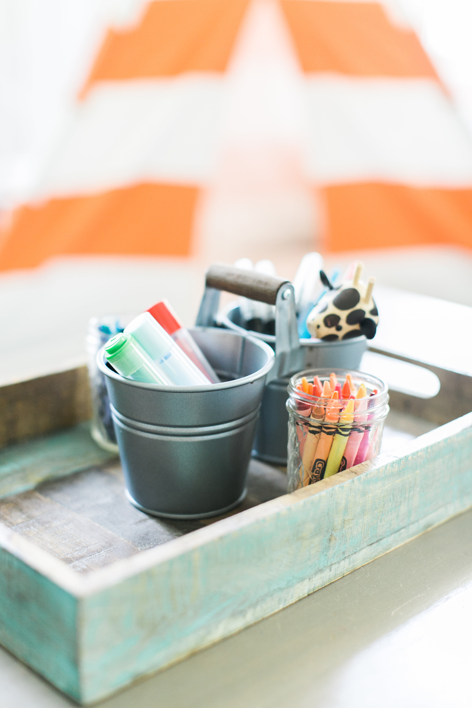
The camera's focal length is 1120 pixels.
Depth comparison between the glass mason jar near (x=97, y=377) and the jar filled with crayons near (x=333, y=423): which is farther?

glass mason jar

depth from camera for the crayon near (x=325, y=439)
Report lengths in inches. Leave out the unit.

29.9

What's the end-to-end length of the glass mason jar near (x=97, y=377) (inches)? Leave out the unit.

4.2

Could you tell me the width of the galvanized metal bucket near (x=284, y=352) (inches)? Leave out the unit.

4.7

